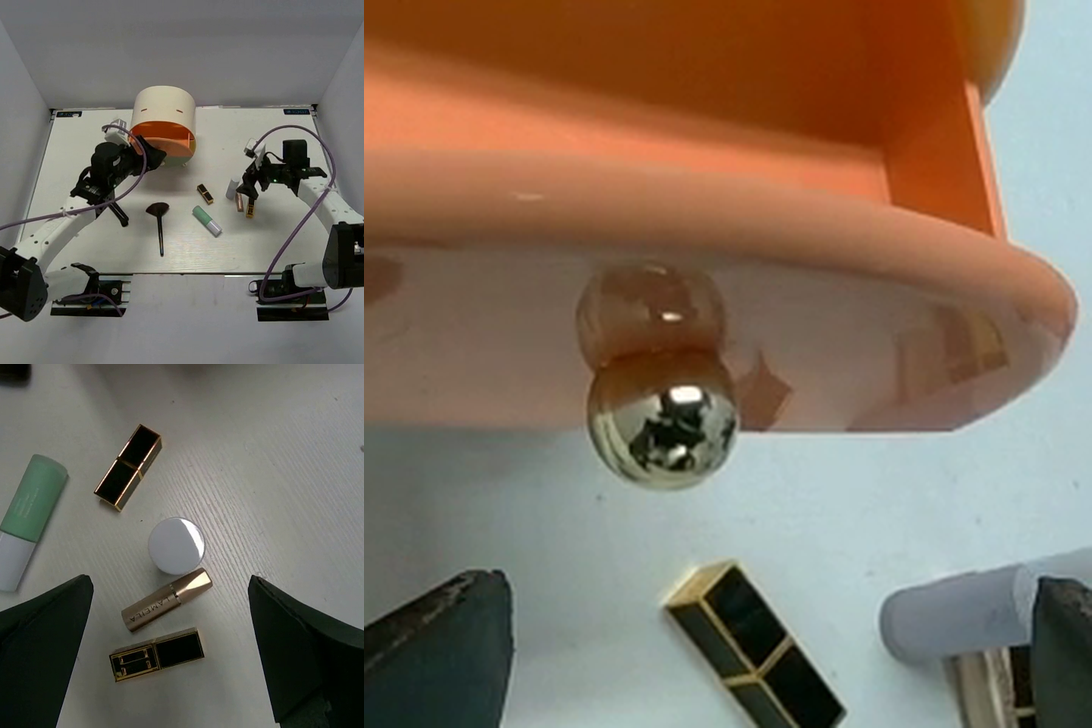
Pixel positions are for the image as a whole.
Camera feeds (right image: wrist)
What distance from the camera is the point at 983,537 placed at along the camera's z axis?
50.8 cm

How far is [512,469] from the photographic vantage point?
381mm

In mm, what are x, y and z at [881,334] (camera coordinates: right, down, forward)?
(23, -4, 169)

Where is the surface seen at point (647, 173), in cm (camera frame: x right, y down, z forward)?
(-0.9, -2.1, 12.5)

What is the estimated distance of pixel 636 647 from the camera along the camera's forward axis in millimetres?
385

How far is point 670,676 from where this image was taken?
0.389 meters

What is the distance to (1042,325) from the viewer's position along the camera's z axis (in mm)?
179

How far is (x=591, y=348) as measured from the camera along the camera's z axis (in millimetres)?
157

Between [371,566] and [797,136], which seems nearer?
[797,136]

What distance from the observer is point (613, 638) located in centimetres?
38.1

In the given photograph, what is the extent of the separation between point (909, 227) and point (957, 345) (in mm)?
39

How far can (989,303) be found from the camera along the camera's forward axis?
16.4cm

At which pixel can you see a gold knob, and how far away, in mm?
(662, 418), 161 mm

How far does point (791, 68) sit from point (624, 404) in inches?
4.16

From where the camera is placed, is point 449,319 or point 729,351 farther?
point 729,351

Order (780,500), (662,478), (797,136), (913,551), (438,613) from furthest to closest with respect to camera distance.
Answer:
(913,551) → (780,500) → (797,136) → (662,478) → (438,613)

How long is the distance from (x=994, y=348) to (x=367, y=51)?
0.115 meters

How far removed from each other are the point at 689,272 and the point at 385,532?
0.802 ft
